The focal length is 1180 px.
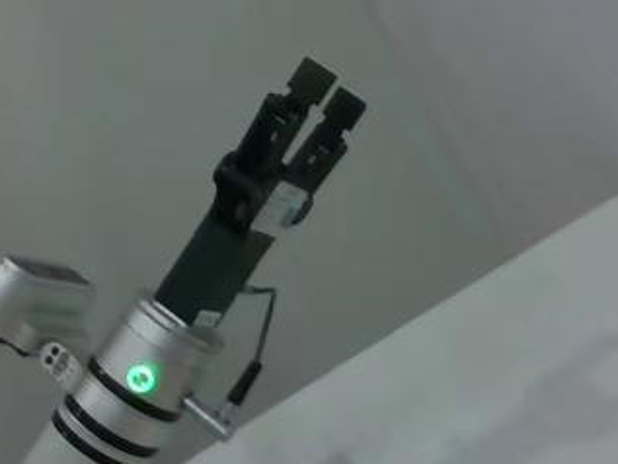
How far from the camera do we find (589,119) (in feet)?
2.897

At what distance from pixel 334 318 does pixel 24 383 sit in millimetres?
372

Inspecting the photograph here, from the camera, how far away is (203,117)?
4.329 ft

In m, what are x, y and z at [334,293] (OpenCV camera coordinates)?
(0.030, 0.073, 1.403)

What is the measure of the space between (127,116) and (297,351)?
0.348m

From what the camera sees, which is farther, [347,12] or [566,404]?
[347,12]

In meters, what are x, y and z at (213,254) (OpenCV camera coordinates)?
(-0.057, 0.014, 0.707)

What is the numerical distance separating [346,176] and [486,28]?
41.1 cm

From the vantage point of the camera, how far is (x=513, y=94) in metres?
1.021

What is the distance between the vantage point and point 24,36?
125.4 cm

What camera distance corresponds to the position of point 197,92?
1309 mm

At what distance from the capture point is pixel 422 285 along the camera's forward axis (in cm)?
142.8

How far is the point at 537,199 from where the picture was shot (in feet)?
3.789

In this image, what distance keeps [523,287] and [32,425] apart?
74.5 cm

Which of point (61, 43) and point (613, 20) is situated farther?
point (61, 43)

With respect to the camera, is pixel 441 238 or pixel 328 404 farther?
pixel 441 238

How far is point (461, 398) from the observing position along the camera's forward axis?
778 millimetres

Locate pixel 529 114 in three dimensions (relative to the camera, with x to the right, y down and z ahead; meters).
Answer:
(0.189, -0.101, 1.014)

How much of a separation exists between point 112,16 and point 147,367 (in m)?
0.670

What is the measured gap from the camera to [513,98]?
3.374 feet

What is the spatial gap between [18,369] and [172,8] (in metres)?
0.456
